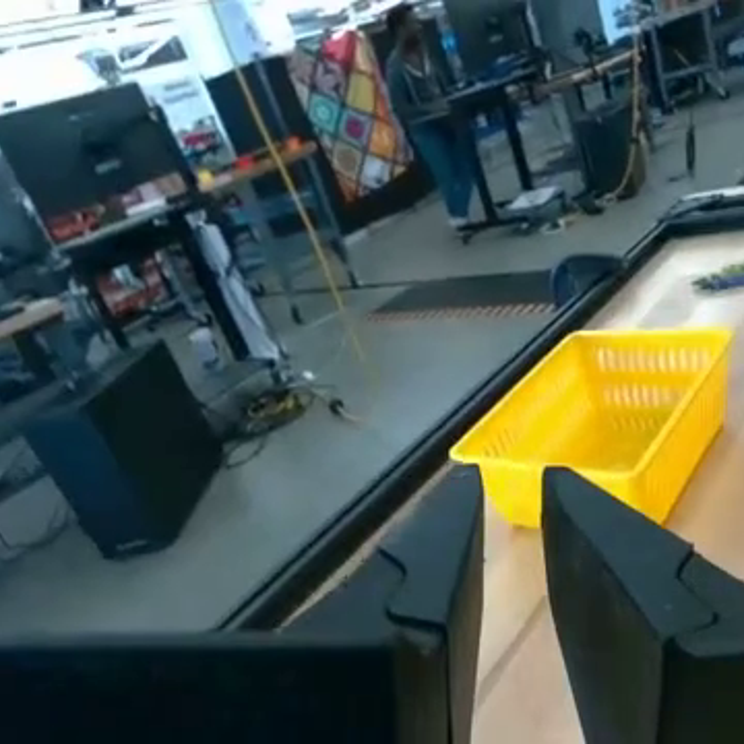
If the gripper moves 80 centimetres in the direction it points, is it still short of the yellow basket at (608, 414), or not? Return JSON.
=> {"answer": false}
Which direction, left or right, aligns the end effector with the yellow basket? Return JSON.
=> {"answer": "right"}
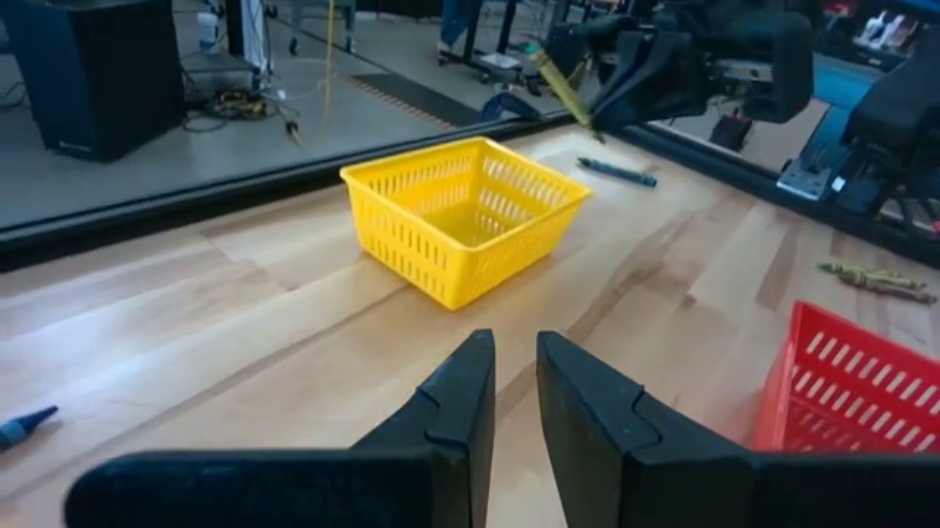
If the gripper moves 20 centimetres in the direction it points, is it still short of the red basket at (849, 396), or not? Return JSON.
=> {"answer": false}
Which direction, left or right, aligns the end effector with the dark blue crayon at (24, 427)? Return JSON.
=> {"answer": "left"}
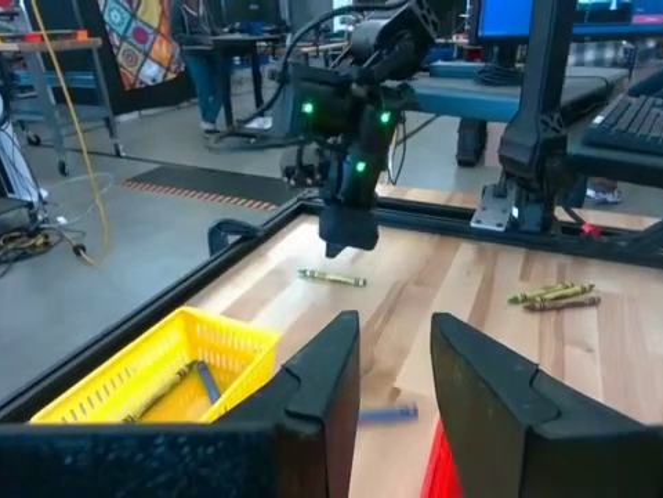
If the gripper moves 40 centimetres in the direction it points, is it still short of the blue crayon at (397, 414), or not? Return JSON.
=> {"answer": false}
